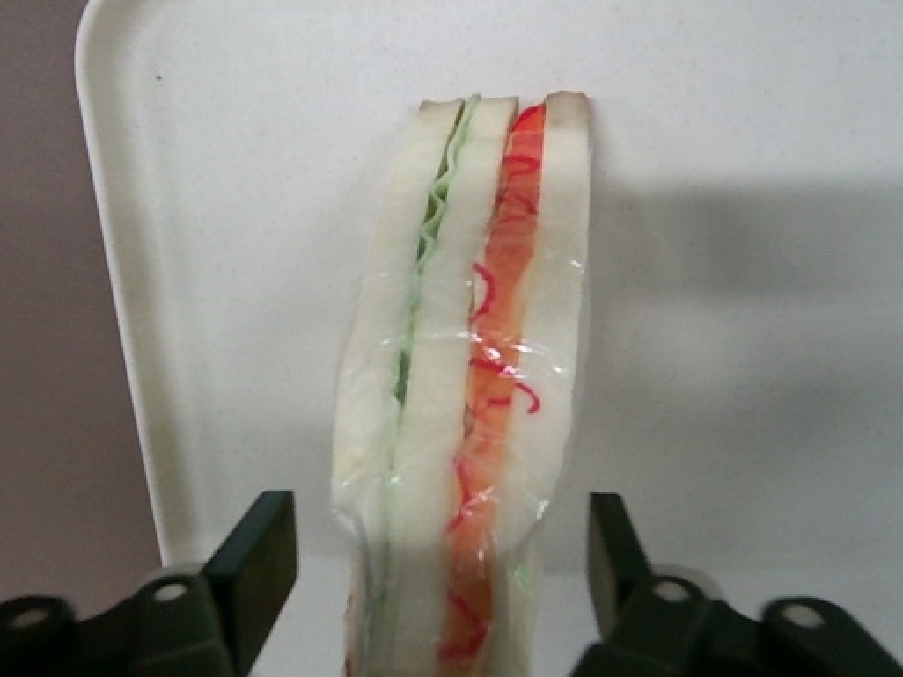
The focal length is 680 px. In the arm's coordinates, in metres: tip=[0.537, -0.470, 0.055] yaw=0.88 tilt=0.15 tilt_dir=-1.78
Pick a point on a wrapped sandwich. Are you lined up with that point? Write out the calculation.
Wrapped sandwich: at (474, 343)
Spot straight below the gripper: (445, 515)
Error right in the picture ≈ 0.011 m
Error up in the picture ≈ 0.049 m
Picture right, in the arm's axes = (cos(yaw), sin(yaw)) = (cos(0.88), sin(0.88)) = (0.637, 0.771)
Picture up, in the arm's axes = (-sin(yaw), cos(yaw)) = (-0.771, 0.637)
Move = error right × picture right + error up × picture up = 0.011 × (0.637, 0.771) + 0.049 × (-0.771, 0.637) = (-0.031, 0.040) m
Target = tip + move = (0.537, -0.470) + (-0.031, 0.040) = (0.506, -0.430) m
Distance to move = √((-0.031)² + 0.040²) = 0.051 m
Lined up (within 0.02 m)? 0.051 ≥ 0.02, so no
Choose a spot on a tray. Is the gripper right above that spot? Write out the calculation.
Tray: at (808, 131)
Spot straight below the gripper: (445, 515)
Error right in the picture ≈ 0.090 m
Error up in the picture ≈ 0.089 m
Picture right, in the arm's axes = (cos(yaw), sin(yaw)) = (cos(0.88), sin(0.88)) = (0.637, 0.771)
Picture up, in the arm's axes = (-sin(yaw), cos(yaw)) = (-0.771, 0.637)
Move = error right × picture right + error up × picture up = 0.090 × (0.637, 0.771) + 0.089 × (-0.771, 0.637) = (-0.011, 0.126) m
Target = tip + move = (0.537, -0.470) + (-0.011, 0.126) = (0.526, -0.344) m
Distance to move = √((-0.011)² + 0.126²) = 0.126 m
Lined up (within 0.02 m)? 0.126 ≥ 0.02, so no
